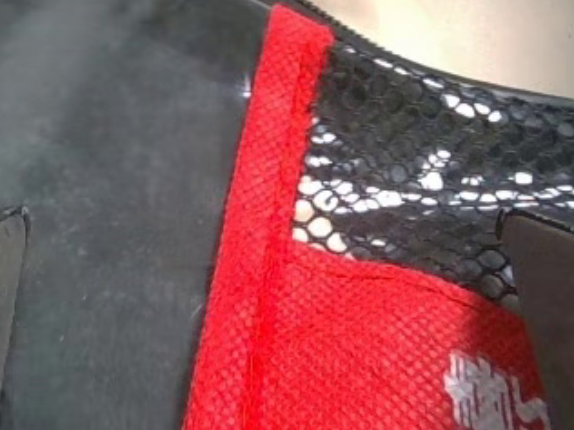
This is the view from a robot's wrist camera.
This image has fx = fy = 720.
Q: What distance separates the point at (289,409) from the camera? Round it.
A: 10 cm
Q: How far does the point at (396,343) lie from the point of view of this shot? Round it.
A: 11 cm
Q: Tell me how far into the scene the point at (340,280) sits, measured from the camera. Round it.
A: 12 cm
Q: Estimate the true distance between the point at (289,409) and the point at (151,207). Round it.
A: 4 cm
Q: How far apart are the point at (247,336) and the point at (396,343) in real space, point to point? Round it.
A: 2 cm
Q: Depth to the point at (178,401), please. Round it.
A: 10 cm
